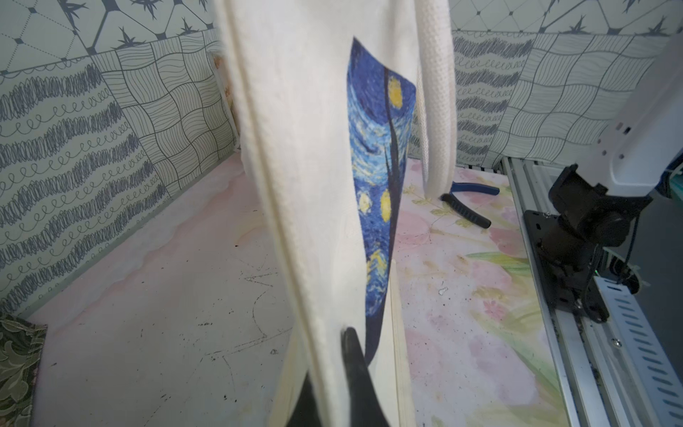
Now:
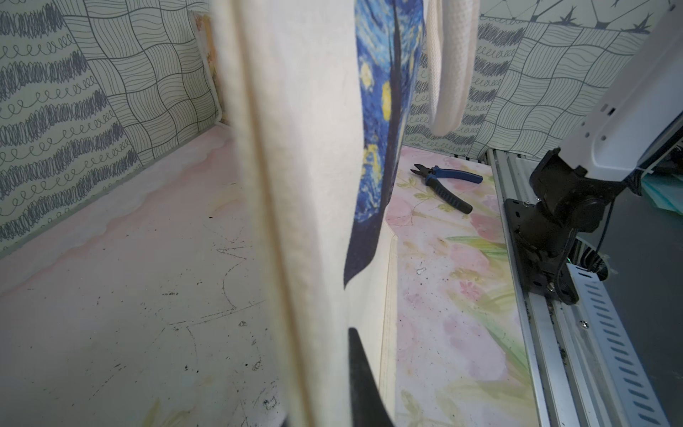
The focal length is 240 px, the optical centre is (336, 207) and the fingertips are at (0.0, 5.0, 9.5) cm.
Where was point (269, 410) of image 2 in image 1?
out of view
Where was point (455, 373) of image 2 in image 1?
[484, 397]
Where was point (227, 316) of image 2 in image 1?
[259, 344]
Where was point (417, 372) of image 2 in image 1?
[445, 397]
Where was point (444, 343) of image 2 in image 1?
[471, 367]
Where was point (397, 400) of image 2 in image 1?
out of view
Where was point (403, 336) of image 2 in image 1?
[429, 360]
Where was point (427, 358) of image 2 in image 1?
[455, 382]
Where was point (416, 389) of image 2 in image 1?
[446, 414]
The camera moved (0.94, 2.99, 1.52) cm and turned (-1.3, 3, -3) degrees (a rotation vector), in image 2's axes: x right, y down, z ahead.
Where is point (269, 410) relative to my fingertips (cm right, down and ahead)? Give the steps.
Same point in image 1: out of view, so can't triangulate
Estimated depth ≈ 24.3 cm
Right of the camera ≈ -6.9 cm
Down from the camera ≈ 19.3 cm
From the fingertips = (right, down, depth) − fingertips = (-6.9, 19.3, 24.3) − (0.0, 5.0, 9.5) = (-6.9, 14.3, 14.8) cm
If I closed now, would that point be between the fingertips? no
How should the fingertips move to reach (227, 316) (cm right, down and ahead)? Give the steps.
Same point in image 1: (259, 344)
Lens distortion: small, but non-square pixels can throw off triangulation
Estimated depth ≈ 30.4 cm
Right of the camera ≈ -13.8 cm
Down from the camera ≈ 13.0 cm
From the fingertips = (right, down, depth) − fingertips = (-13.8, 13.0, 30.4) − (0.0, 5.0, 9.5) = (-13.8, 8.0, 20.9) cm
If I closed now, would that point be between the fingertips? no
